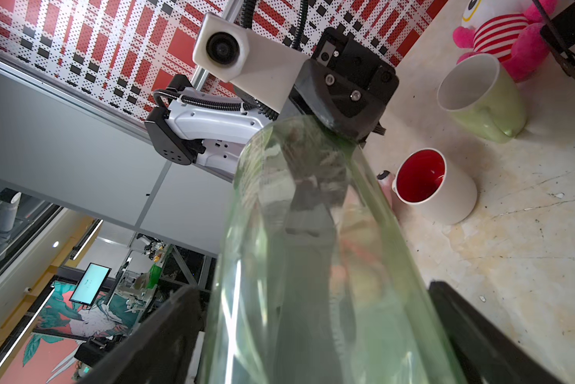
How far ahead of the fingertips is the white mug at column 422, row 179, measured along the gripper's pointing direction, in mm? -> 294 mm
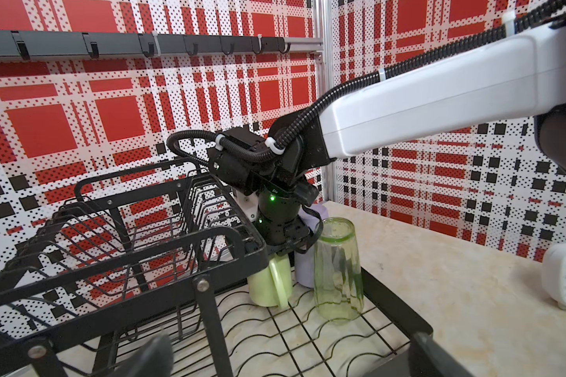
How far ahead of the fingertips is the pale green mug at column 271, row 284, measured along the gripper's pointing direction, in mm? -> 273 mm
